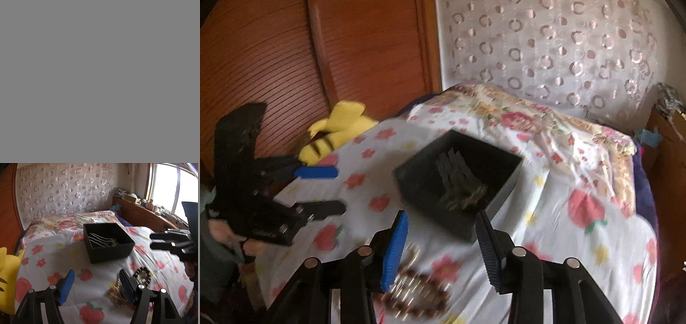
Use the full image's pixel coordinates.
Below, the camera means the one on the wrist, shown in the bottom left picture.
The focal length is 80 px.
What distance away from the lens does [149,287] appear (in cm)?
16.8

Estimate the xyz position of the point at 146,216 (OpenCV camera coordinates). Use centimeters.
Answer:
(89.4, -53.0, 130.7)

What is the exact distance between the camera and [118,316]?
0.378ft

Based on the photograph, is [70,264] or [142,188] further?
[142,188]

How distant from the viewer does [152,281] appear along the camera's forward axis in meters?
0.182

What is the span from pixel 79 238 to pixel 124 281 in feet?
0.827

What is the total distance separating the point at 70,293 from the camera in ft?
0.489

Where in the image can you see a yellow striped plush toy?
[2, 279]

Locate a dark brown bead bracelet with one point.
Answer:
[142,276]

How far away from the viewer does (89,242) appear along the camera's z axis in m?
0.212

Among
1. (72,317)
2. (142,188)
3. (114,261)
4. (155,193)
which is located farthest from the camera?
(142,188)

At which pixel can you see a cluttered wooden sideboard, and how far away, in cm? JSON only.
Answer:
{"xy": [144, 212], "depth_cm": 133.4}

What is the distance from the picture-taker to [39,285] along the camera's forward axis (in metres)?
0.146

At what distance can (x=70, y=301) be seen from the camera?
13.4 centimetres

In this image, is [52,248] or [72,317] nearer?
[72,317]

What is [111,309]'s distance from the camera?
128 mm

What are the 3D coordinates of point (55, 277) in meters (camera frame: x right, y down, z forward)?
(-0.111, 0.084, 0.174)

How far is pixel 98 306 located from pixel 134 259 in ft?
0.597

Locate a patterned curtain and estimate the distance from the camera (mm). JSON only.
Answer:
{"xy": [65, 189], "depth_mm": 1451}

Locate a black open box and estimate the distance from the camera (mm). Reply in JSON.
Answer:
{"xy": [108, 241], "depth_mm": 278}

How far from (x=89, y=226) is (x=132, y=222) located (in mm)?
1643

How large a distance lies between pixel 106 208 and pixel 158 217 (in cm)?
143.4
